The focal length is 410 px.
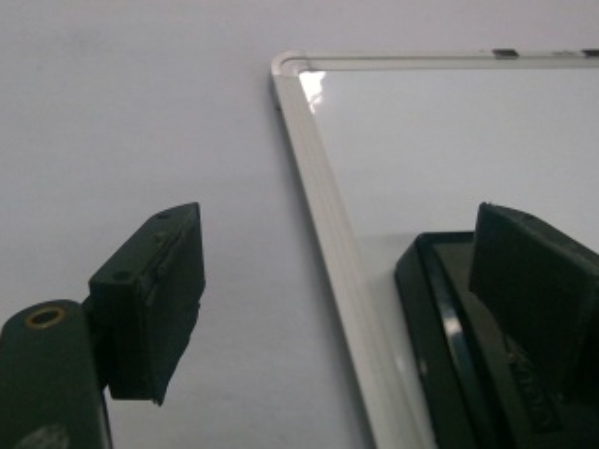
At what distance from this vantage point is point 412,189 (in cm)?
21.0

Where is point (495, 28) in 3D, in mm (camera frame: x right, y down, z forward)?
(159, -159, 328)

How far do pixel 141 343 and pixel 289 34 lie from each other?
10.39 inches

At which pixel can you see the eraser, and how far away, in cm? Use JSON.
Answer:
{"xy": [450, 345], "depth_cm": 13.5}

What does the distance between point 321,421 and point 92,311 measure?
10.9cm

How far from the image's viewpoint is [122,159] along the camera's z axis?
202 mm

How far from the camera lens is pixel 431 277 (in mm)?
147

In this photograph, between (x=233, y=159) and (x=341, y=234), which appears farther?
(x=233, y=159)

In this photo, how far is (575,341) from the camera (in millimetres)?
72

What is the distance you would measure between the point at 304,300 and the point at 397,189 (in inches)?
3.04

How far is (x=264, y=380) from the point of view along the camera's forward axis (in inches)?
6.07

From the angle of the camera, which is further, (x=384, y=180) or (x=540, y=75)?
(x=540, y=75)

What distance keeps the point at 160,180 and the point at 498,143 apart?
19.2 centimetres

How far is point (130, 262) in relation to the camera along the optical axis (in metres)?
0.071

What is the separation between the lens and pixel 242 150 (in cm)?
21.7

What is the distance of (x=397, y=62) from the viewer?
0.267 meters

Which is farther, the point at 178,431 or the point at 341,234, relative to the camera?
the point at 341,234

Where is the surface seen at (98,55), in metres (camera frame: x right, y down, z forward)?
(-0.121, -0.102, 0.241)
